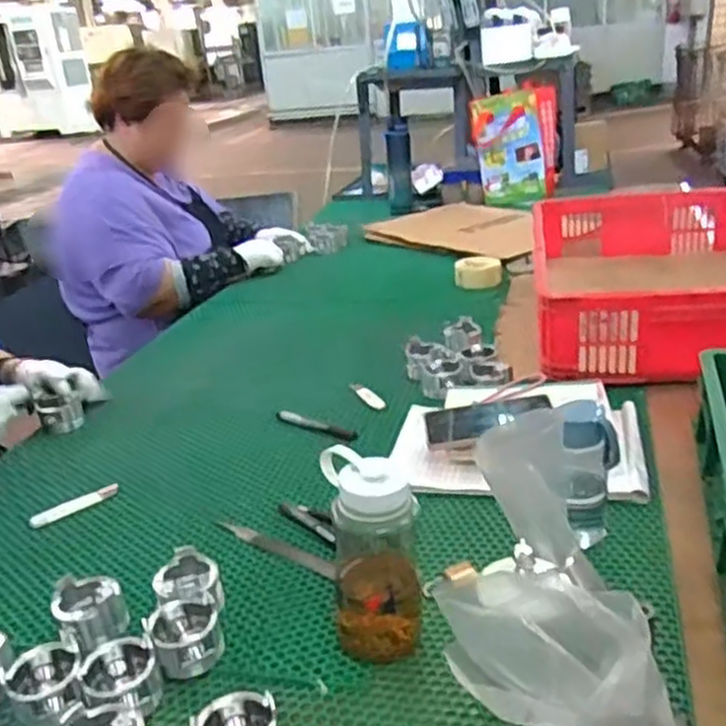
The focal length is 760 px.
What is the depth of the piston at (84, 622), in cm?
74.6
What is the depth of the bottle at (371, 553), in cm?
67.5
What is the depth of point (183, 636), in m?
0.680
